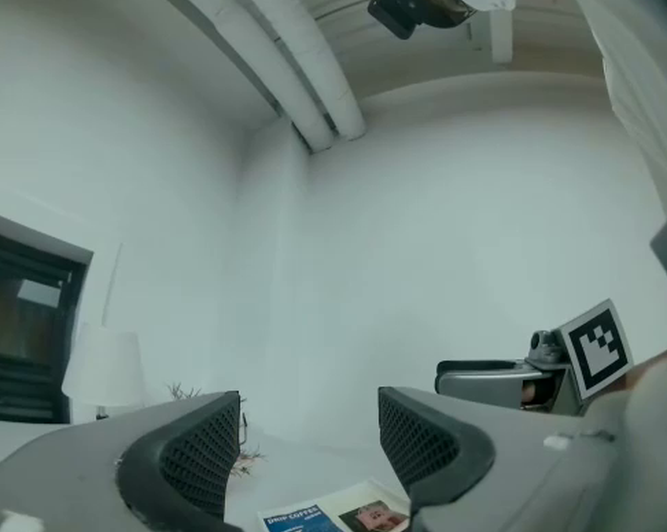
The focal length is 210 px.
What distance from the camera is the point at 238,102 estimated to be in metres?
1.075

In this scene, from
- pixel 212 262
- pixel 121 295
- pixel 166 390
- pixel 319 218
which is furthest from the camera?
pixel 319 218

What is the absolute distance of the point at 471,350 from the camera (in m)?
0.653

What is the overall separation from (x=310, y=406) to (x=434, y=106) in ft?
5.702

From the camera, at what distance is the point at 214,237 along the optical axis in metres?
0.940

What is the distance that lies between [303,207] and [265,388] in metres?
0.897

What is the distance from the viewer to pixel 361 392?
29.09 inches

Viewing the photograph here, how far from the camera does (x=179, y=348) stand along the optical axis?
681mm

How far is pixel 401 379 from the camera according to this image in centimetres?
70.7

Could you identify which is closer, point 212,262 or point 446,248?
point 446,248

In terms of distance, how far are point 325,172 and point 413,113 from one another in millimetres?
649

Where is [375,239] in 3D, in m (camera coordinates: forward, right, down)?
(0.928, 0.188, -0.120)

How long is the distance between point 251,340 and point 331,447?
1.891ft

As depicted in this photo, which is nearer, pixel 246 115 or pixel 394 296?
pixel 394 296

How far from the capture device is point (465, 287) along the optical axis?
73.0 cm

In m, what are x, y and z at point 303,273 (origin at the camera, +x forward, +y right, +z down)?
(0.994, -0.142, 0.036)

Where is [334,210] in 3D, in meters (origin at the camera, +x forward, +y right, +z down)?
(1.062, 0.007, -0.288)

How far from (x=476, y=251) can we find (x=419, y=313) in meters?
0.336

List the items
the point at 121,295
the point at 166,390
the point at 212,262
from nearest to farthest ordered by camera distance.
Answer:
the point at 121,295, the point at 166,390, the point at 212,262

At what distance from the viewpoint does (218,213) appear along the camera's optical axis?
983 mm

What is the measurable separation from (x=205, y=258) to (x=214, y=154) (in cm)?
62.9

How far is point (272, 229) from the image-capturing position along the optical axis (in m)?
0.905

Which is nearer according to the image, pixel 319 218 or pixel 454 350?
pixel 454 350
